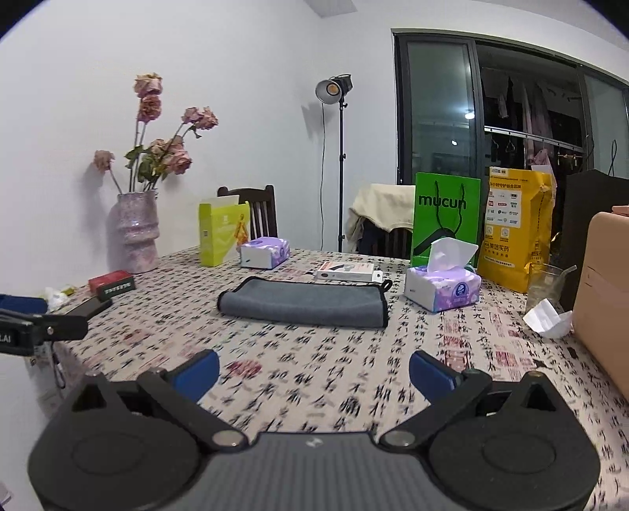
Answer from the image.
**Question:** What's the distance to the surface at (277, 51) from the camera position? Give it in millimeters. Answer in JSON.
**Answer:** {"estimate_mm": 1346}

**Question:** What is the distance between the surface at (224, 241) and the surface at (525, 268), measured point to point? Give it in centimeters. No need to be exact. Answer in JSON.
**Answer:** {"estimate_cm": 83}

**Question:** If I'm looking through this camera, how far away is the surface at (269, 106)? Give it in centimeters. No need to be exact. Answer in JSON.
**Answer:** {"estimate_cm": 142}

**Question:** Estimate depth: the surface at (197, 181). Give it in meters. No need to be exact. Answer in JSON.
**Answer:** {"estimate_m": 1.05}

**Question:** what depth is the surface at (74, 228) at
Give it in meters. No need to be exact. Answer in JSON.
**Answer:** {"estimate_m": 0.60}

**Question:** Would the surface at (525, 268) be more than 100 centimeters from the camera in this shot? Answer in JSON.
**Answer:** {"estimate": false}

